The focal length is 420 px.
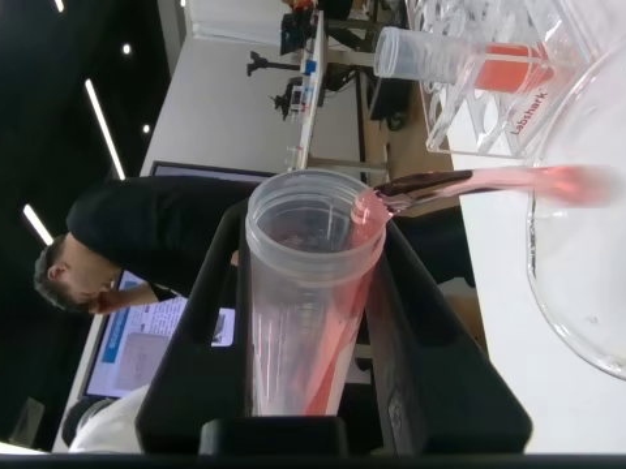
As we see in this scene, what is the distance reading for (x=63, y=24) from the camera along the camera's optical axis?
13.209ft

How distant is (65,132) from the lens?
405.0cm

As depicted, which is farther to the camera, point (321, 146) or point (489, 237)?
point (321, 146)

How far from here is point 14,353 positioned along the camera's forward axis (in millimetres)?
3489

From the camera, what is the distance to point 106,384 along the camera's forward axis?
8.541 ft

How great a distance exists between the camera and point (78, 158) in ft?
13.755

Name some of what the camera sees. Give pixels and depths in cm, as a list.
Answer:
- rack (511,78): 28.2 cm

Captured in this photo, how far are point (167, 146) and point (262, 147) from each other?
0.891m

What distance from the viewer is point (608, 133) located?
25.4cm

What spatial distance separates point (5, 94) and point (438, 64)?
4415 millimetres

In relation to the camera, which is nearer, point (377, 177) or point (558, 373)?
point (558, 373)

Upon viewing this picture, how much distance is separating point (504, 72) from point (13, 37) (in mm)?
4662

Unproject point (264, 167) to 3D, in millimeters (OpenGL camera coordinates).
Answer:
(-457, 618, -3853)

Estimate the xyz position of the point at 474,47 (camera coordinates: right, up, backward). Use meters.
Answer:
(0.102, 0.120, -0.279)

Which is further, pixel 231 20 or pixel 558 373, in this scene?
pixel 231 20

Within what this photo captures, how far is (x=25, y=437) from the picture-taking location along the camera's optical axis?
356.3 cm

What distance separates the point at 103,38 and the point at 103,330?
137.30 inches

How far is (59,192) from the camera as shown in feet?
12.983
